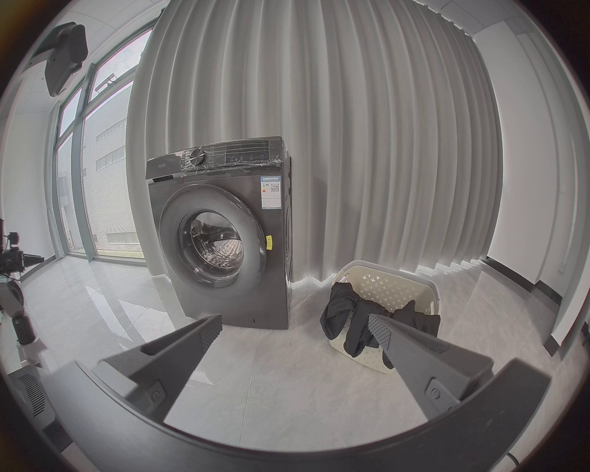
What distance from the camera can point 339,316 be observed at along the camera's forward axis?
0.472 meters

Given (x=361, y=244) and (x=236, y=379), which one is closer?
(x=236, y=379)

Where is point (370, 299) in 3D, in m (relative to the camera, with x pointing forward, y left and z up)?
(0.697, -0.362, -0.304)

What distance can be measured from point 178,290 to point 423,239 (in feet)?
5.401

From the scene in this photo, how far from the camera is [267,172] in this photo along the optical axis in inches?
19.33

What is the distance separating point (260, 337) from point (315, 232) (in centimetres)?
69.5

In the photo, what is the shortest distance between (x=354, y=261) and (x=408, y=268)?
834 mm

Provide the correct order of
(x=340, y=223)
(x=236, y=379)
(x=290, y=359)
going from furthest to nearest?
(x=340, y=223)
(x=290, y=359)
(x=236, y=379)

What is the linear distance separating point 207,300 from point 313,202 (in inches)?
31.85

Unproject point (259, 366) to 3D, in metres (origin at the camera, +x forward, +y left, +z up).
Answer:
(0.541, 0.146, -0.542)

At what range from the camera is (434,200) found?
3.290ft

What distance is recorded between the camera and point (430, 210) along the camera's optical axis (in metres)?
0.956

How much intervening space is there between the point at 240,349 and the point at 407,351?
0.784 m

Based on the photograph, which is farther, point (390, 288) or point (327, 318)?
point (390, 288)

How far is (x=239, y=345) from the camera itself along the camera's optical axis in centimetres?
63.5

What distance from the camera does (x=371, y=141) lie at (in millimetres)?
826

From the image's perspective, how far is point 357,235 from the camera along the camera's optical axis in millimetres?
1018

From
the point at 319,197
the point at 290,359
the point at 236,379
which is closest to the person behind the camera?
the point at 236,379

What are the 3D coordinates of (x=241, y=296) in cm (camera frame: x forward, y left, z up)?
(60.7, 21.8, -24.7)

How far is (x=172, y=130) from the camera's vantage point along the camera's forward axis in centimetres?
75.3

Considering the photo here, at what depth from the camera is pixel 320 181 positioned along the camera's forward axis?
0.924 meters

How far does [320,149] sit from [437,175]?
0.942m

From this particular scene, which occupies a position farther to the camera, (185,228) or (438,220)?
(438,220)
